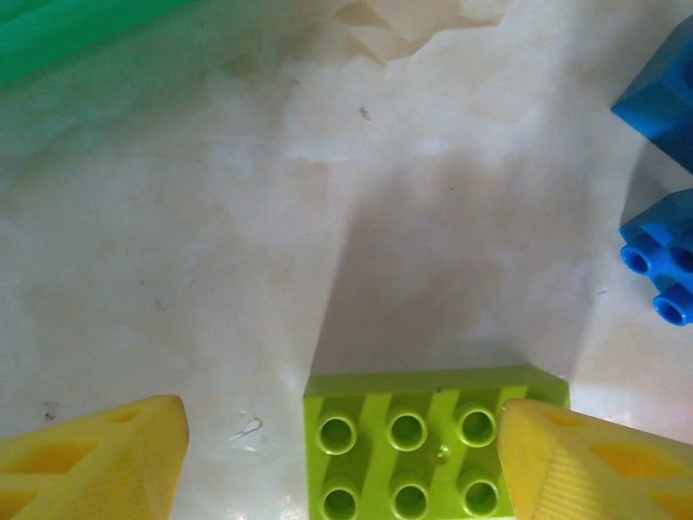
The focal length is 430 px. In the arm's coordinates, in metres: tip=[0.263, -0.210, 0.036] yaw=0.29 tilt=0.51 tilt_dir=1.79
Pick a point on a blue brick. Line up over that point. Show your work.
Blue brick: at (657, 249)
Spot straight below the gripper: (341, 410)
Gap right in the picture ≈ 0.079 m
Gap up in the picture ≈ 0.038 m
Picture right, in the arm's axes = (cos(yaw), sin(yaw)) = (cos(0.29), sin(0.29)) = (0.958, 0.286)
Picture up, in the arm's axes = (-sin(yaw), cos(yaw)) = (-0.286, 0.958)
Move = gap right × picture right + gap up × picture up = 0.079 × (0.958, 0.286) + 0.038 × (-0.286, 0.958) = (0.065, 0.059) m
Goal = tip + move = (0.263, -0.210) + (0.065, 0.059) = (0.328, -0.151) m
Length of the move = √(0.065² + 0.059²) = 0.088 m
Lined up to begin with (within 0.02 m)? 0.088 ≥ 0.02, so no
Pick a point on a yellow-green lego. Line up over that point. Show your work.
Yellow-green lego: at (401, 444)
Spot straight below the gripper: (341, 410)
Gap right in the picture ≈ 0.014 m
Gap up in the picture ≈ -0.007 m
Picture right, in the arm's axes = (cos(yaw), sin(yaw)) = (cos(0.29), sin(0.29)) = (0.958, 0.286)
Picture up, in the arm's axes = (-sin(yaw), cos(yaw)) = (-0.286, 0.958)
Move = gap right × picture right + gap up × picture up = 0.014 × (0.958, 0.286) + (-0.007) × (-0.286, 0.958) = (0.015, -0.003) m
Goal = tip + move = (0.263, -0.210) + (0.015, -0.003) = (0.278, -0.213) m
Length of the move = √(0.015² + (-0.003)²) = 0.015 m
Lined up to begin with (within 0.02 m)? 0.015 < 0.02, so yes
